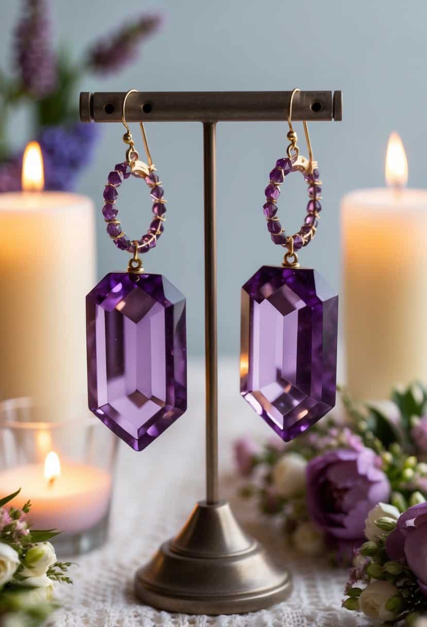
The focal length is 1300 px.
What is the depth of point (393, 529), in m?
0.35
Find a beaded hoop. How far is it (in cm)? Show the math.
Position in the image: (310, 206)
Edge pixels: (292, 264), (298, 156)
Apparent span = √((298 − 292)² + (264 − 156)²) = 108 px
True span ≈ 3.0 cm
Distance from the camera = focal length × true span / apparent span = 1300 × 3.0 / 108 = 36.1 cm
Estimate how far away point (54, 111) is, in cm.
63.0
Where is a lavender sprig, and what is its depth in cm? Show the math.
Position in the image: (121, 45)
Edge pixels: (89, 68), (159, 17)
Apparent span = √((159 − 89)² + (68 − 17)²) = 87 px
True span ≈ 3.9 cm
Distance from the camera = focal length × true span / apparent span = 1300 × 3.9 / 87 = 58.3 cm
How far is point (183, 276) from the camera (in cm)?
70.2
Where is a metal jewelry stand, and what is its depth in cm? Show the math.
Position in the image: (211, 523)
Edge pixels: (208, 95), (211, 614)
Apparent span = √((211 − 208)² + (614 − 95)²) = 519 px
True span ≈ 14.9 cm
Distance from the camera = focal length × true span / apparent span = 1300 × 14.9 / 519 = 37.3 cm
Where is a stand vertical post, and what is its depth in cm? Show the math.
Position in the image: (209, 313)
Edge pixels: (209, 122), (212, 501)
Apparent span = √((212 − 209)² + (501 − 122)²) = 379 px
True span ≈ 10.9 cm
Distance from the camera = focal length × true span / apparent span = 1300 × 10.9 / 379 = 37.4 cm
